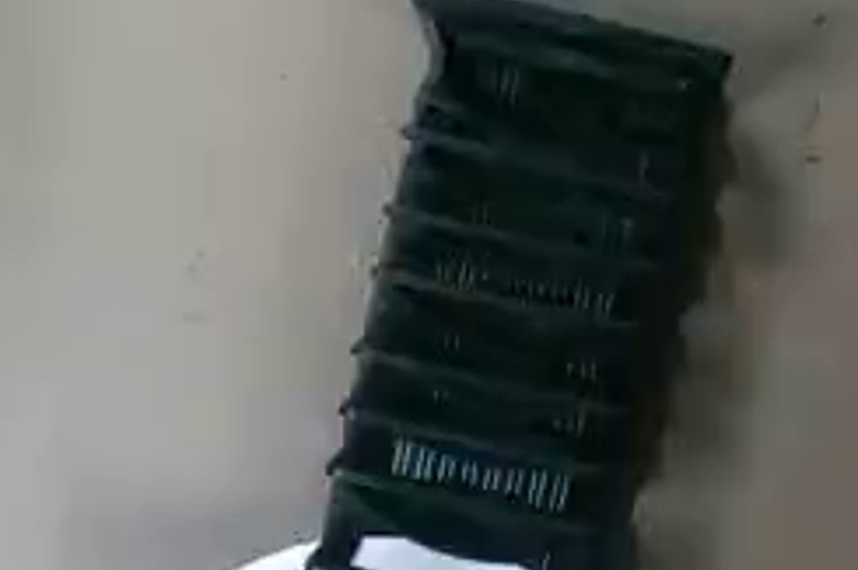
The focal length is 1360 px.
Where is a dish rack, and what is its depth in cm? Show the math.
Position in the image: (548, 239)
Edge pixels: (376, 287), (676, 340)
Span in the image = √((676 - 376)² + (340 - 287)²) = 305 px
Real span ≈ 12.6 cm
Distance = focal length × real span / span in the image = 1360 × 12.6 / 305 = 56.2 cm
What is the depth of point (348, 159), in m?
0.571
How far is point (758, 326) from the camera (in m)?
0.572
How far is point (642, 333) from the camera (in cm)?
55.7
